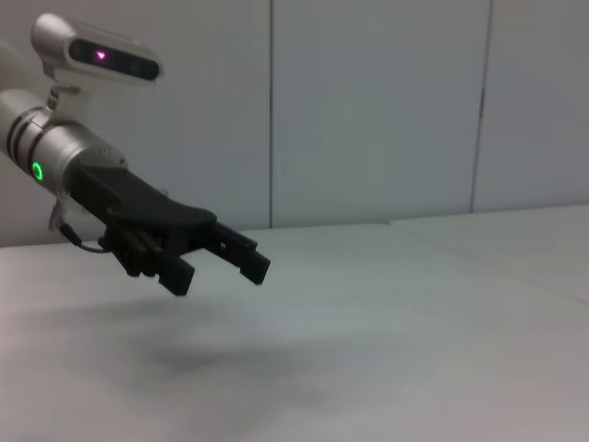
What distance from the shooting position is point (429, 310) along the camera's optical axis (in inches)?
21.72

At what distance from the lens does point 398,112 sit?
0.932m

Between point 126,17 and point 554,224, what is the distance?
75.9cm

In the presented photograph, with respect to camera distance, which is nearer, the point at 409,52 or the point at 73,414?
the point at 73,414

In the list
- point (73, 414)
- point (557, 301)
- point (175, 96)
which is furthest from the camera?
point (175, 96)

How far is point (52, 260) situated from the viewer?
0.698 meters

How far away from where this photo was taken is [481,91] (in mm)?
977

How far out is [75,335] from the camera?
483 millimetres

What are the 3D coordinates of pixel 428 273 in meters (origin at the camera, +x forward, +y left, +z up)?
(0.674, -0.154, -0.063)

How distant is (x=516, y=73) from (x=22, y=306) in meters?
0.862

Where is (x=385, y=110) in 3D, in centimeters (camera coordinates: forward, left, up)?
(92.1, -13.9, 18.5)

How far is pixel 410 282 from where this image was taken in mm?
641

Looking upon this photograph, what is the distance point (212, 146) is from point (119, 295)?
322 mm

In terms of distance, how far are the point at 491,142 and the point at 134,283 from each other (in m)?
0.693

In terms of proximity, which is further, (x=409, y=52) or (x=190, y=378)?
(x=409, y=52)

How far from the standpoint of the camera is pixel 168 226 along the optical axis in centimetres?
39.1

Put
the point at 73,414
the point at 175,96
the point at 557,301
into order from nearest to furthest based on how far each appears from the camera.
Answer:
the point at 73,414 → the point at 557,301 → the point at 175,96

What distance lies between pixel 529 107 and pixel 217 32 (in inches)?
22.90

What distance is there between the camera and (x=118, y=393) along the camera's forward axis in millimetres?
390

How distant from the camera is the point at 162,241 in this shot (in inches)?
15.49

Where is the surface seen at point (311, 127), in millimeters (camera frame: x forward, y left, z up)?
(884, -17, 150)

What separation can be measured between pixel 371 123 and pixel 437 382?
581mm

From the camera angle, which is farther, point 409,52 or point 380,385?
point 409,52
